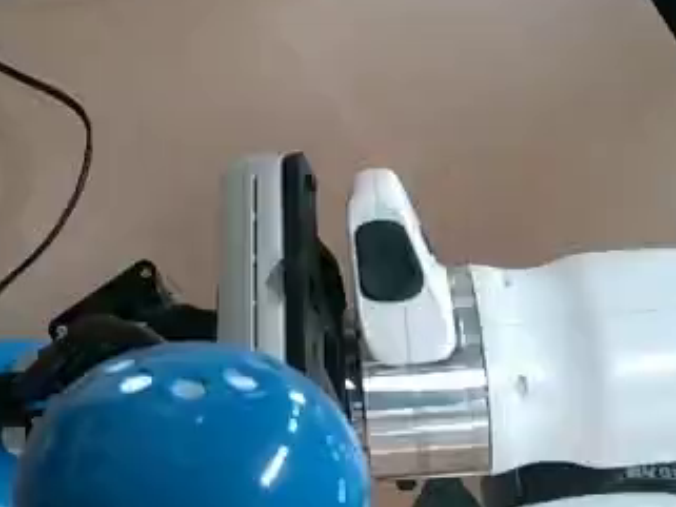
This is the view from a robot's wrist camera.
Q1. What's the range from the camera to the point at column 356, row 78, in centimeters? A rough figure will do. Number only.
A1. 73

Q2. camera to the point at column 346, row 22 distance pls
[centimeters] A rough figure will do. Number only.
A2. 75

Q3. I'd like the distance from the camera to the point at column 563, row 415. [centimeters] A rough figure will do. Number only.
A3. 31

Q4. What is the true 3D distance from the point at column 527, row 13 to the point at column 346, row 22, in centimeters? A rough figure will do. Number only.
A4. 34

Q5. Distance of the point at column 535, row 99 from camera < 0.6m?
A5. No.

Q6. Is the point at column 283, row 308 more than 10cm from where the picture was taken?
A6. Yes.

